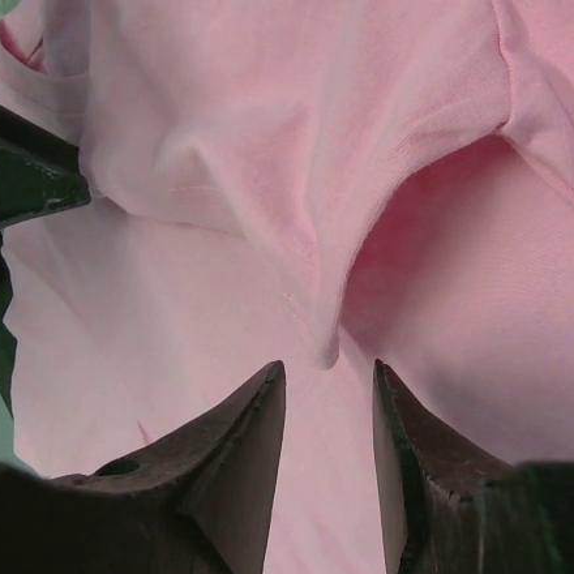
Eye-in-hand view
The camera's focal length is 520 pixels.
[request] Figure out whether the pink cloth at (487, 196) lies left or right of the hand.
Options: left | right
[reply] right
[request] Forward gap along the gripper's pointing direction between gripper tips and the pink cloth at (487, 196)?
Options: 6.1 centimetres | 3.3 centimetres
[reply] 3.3 centimetres
